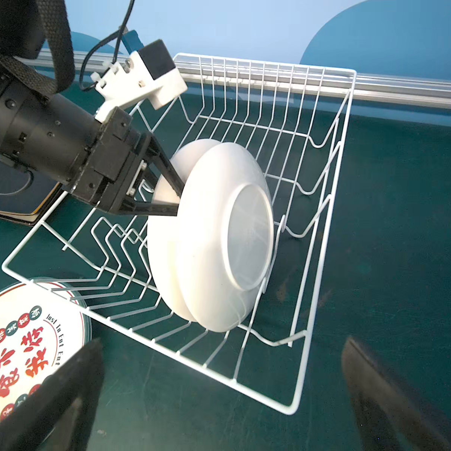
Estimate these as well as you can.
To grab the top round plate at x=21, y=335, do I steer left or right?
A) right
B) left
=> B) left
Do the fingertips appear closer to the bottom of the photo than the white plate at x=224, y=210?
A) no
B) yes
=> B) yes
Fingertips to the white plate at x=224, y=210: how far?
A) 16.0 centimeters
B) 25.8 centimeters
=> A) 16.0 centimeters
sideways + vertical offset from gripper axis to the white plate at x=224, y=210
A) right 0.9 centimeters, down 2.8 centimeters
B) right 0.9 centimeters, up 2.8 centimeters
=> A) right 0.9 centimeters, down 2.8 centimeters
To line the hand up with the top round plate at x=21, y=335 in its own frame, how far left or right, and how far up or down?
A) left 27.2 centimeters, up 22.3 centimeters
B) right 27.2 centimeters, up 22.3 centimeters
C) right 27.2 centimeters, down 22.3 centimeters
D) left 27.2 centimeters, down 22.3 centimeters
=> D) left 27.2 centimeters, down 22.3 centimeters
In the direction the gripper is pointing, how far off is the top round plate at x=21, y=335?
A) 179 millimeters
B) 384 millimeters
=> A) 179 millimeters
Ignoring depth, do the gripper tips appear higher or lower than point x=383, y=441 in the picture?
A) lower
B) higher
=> B) higher
